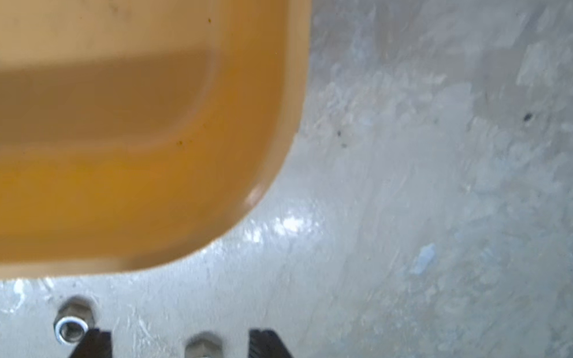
### distance camera the spot at column 59, row 44
roughly 0.133 meters

### Camera-to-spot at column 513, row 171 range?
roughly 0.207 meters

### Give me the range from the camera to the spot at column 568, row 142.
roughly 0.209 meters

### At what distance from the camera does the spot at column 417, row 241 appear?
roughly 0.208 meters

### So which is further, the spot at column 400, row 4 or the spot at column 517, row 143?
the spot at column 517, row 143

### For this image, is the spot at column 234, row 265 less than 0.34 meters away from the camera?
yes

